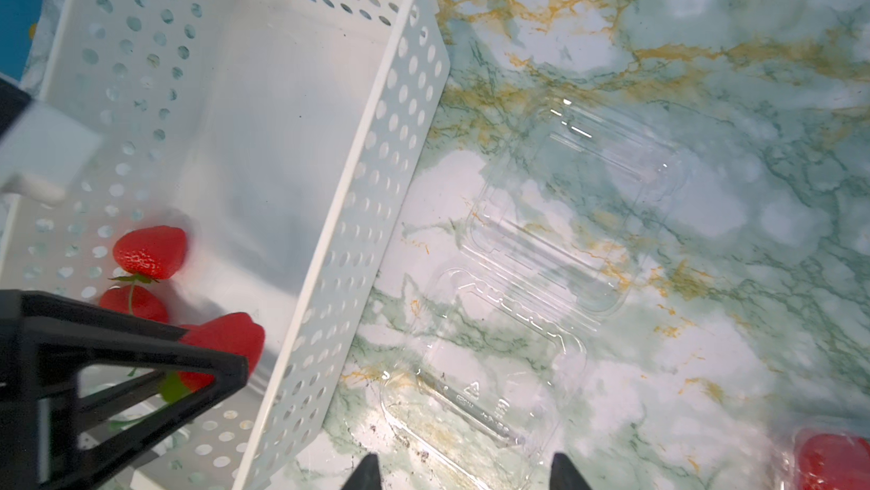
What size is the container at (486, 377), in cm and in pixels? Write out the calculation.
Actual size ≈ 24.4 cm
Edges: (437, 458), (627, 112)
Size in the image = √((627 − 437)² + (458 − 112)²) = 395 px
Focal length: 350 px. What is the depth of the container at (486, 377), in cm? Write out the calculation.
Distance = focal length × actual size ÷ size in the image = 350 × 24.4 ÷ 395 = 21.6 cm
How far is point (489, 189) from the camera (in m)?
0.238
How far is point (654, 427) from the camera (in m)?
0.213
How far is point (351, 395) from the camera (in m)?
0.261
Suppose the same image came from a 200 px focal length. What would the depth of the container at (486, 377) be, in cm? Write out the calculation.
Distance = focal length × actual size ÷ size in the image = 200 × 24.4 ÷ 395 = 12.4 cm
